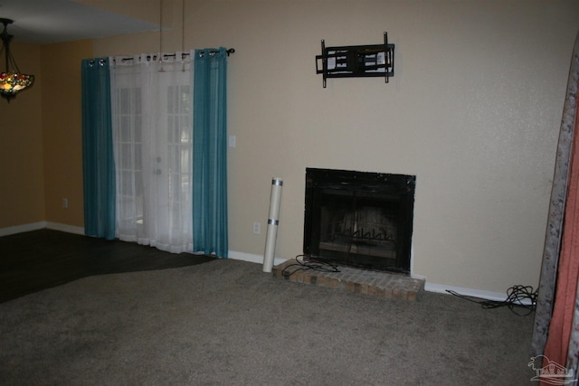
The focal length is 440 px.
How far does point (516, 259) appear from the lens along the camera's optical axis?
3316mm

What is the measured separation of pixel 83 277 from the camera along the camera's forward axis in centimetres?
368

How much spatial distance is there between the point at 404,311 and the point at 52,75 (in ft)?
16.1

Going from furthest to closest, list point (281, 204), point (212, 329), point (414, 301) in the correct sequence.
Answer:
point (281, 204)
point (414, 301)
point (212, 329)

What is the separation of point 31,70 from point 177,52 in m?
2.25

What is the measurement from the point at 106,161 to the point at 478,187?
381cm

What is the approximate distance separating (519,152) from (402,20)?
1.38 m

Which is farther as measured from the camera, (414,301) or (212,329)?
(414,301)

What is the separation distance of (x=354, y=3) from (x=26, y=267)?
368 cm

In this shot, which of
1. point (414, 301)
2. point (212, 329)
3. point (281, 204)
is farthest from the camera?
point (281, 204)

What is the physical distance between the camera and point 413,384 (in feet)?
7.18

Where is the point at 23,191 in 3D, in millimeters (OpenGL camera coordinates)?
(-3246, 22, -5324)

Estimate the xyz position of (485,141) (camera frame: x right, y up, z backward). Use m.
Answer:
(1.50, 0.39, -3.35)

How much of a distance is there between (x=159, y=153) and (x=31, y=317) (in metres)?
2.12

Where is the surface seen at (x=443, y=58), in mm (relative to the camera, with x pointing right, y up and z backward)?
(1202, 1050, -3404)

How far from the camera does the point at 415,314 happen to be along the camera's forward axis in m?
3.06

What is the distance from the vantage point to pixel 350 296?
11.0ft

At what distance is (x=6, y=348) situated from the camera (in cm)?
246

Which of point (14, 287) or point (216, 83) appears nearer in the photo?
point (14, 287)

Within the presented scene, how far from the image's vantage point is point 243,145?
168 inches

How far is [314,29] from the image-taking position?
3842mm

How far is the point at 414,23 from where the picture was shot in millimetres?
3475
